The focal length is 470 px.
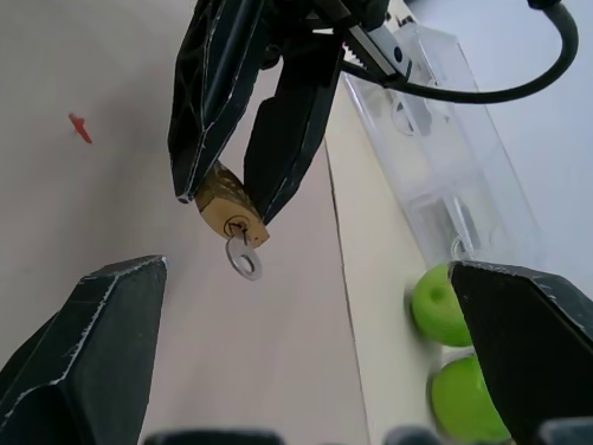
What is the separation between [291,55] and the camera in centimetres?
18.2

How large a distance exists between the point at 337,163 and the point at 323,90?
24.5 cm

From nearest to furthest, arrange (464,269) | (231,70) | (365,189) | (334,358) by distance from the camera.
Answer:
(464,269), (231,70), (334,358), (365,189)

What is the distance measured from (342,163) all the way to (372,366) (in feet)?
0.589

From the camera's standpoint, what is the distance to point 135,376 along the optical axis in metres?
0.078

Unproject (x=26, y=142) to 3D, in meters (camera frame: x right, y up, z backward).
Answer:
(-0.111, 0.033, -0.190)

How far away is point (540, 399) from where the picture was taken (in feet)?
0.234

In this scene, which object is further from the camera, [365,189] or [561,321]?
[365,189]

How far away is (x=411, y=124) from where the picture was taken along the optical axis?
0.466 metres

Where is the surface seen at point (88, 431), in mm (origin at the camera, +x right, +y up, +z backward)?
(-27, -28, -59)

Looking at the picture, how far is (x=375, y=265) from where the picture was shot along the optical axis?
396mm

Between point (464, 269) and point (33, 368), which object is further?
point (464, 269)

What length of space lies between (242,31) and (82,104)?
12.5 centimetres

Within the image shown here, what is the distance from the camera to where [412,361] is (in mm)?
383

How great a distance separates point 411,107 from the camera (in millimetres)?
464

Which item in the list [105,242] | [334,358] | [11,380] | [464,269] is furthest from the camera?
[334,358]

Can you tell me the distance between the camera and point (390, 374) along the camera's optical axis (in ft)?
1.141

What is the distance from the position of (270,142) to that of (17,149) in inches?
4.12

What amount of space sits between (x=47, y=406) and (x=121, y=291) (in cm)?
2.2

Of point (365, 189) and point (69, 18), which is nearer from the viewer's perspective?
point (69, 18)

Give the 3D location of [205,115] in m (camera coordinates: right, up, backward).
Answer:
(-0.023, 0.028, -0.122)

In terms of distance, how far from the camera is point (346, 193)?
40.5 centimetres
